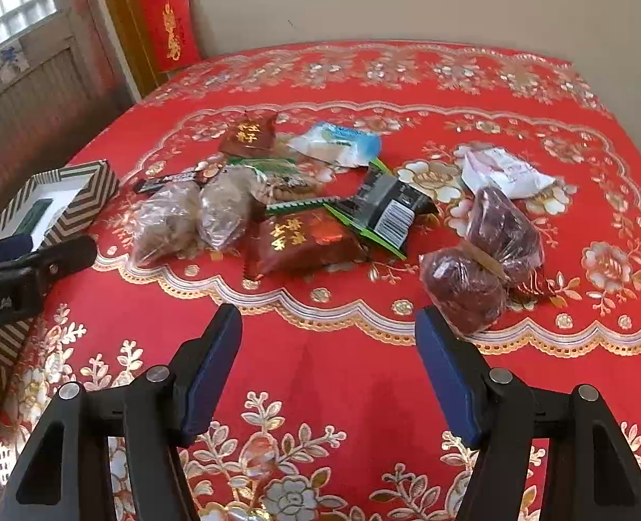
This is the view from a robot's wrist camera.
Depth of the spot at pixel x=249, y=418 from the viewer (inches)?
approximately 6.1 inches
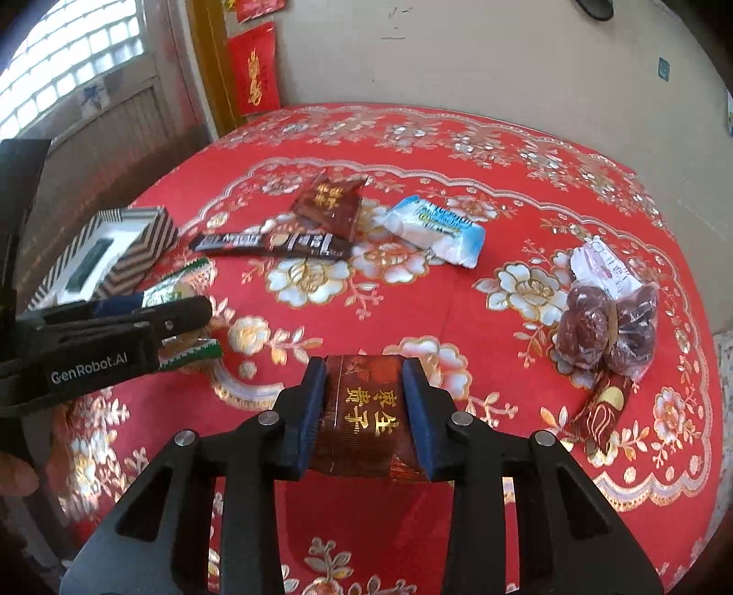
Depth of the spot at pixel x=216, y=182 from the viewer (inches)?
approximately 12.5 inches
